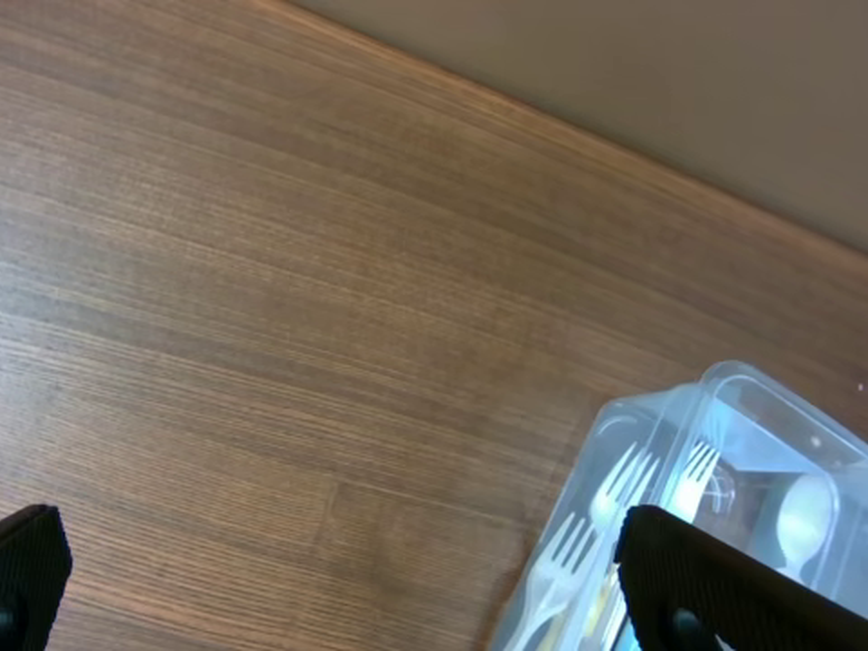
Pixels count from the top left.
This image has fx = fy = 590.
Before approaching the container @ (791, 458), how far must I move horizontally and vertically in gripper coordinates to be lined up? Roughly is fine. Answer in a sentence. The gripper should go 26 cm right and 15 cm down.
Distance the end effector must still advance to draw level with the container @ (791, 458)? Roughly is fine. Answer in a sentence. That'd be 20 cm.
